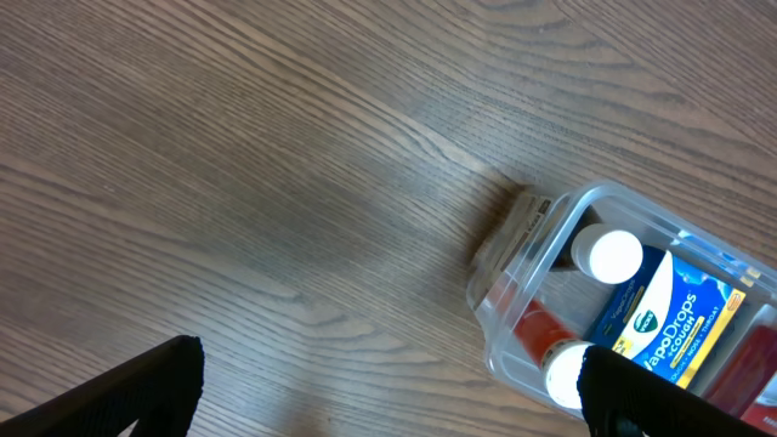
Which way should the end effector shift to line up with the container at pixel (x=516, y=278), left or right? Right.
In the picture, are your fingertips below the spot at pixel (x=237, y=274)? Yes.
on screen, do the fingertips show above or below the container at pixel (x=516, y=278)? Below.
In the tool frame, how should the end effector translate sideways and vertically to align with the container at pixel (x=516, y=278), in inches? 3.0 in to the right, then 2.5 in down.
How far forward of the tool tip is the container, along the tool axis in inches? 5.0 in.
